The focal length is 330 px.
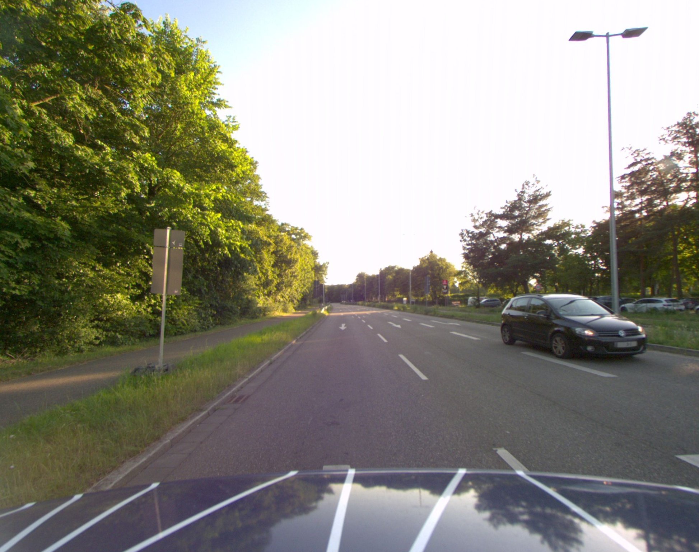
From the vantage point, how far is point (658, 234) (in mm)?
34381

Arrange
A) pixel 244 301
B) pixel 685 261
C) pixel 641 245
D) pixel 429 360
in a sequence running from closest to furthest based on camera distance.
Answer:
pixel 429 360 < pixel 244 301 < pixel 685 261 < pixel 641 245

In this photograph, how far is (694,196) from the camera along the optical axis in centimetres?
3357

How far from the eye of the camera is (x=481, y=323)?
18958 mm

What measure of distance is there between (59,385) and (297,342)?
785 centimetres

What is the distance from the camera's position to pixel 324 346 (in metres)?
12.0

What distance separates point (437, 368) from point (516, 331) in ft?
11.2

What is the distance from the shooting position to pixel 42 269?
8314 mm

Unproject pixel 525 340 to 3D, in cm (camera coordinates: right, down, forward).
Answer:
(501, 186, 912)

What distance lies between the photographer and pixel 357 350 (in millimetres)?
10732

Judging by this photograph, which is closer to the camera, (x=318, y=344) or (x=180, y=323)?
(x=318, y=344)

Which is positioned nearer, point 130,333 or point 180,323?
point 130,333

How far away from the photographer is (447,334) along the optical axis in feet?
48.2

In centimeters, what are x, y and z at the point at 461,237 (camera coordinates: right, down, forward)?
(1351, -452, 3985)

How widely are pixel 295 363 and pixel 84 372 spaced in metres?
4.92

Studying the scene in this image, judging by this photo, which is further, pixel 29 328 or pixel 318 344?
pixel 318 344

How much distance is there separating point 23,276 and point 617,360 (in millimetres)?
14143

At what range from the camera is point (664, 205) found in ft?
131

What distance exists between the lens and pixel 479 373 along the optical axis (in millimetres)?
6964

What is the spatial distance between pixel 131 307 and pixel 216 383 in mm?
8144

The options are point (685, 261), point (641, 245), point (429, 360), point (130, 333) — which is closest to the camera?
point (429, 360)

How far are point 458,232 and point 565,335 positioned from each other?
32.9 meters

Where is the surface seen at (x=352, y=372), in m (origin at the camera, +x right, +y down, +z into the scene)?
(0.08, 2.29, 7.52)
